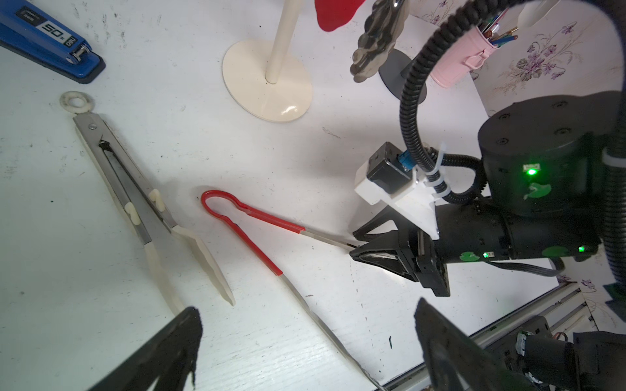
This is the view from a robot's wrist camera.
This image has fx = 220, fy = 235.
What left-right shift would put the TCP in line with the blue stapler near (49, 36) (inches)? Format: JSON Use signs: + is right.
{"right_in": -9.7}
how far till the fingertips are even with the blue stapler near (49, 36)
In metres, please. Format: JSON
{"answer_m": 0.185}
